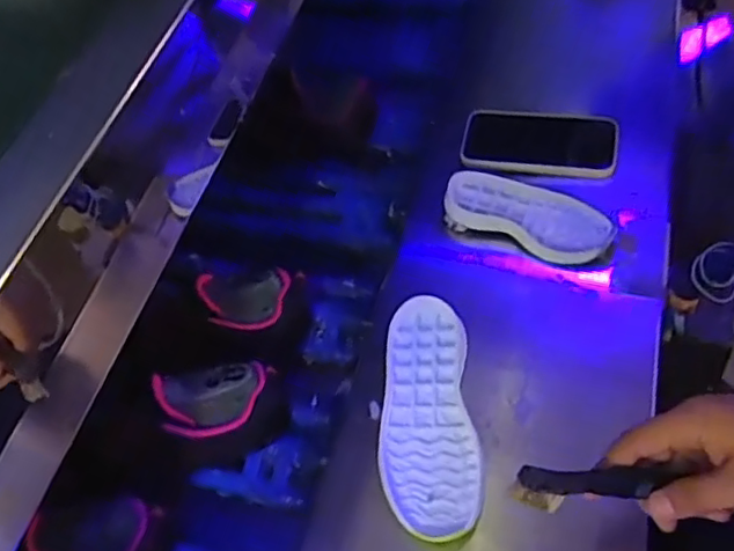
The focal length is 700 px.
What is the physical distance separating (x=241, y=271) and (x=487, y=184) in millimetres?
302

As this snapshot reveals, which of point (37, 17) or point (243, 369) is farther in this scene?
point (243, 369)

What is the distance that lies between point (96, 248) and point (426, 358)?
473 mm

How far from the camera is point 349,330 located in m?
0.681

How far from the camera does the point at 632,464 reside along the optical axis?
1.460ft

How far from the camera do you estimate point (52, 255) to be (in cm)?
92.9

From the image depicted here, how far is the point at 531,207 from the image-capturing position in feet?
2.207

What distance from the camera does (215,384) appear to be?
571 millimetres

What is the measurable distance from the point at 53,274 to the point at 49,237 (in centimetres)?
5.1

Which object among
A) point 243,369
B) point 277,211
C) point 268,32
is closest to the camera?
point 243,369

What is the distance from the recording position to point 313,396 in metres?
0.651

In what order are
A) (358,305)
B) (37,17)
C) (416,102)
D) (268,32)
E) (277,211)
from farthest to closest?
1. (268,32)
2. (416,102)
3. (277,211)
4. (358,305)
5. (37,17)

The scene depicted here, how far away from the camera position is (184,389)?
1.863ft

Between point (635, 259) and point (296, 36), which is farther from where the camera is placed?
point (296, 36)

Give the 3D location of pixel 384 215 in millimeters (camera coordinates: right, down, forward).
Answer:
(20, -66, 772)

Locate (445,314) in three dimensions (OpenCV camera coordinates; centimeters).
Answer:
(6.9, 3.4, 61.8)

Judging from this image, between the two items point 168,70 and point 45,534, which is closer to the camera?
point 45,534

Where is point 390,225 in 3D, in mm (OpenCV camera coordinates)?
(26, -56, 770)

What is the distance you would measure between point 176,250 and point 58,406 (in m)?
0.206

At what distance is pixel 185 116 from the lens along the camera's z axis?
102.6cm

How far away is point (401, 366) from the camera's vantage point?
23.42 inches

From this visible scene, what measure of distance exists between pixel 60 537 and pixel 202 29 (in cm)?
82.1

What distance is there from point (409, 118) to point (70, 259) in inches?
19.29
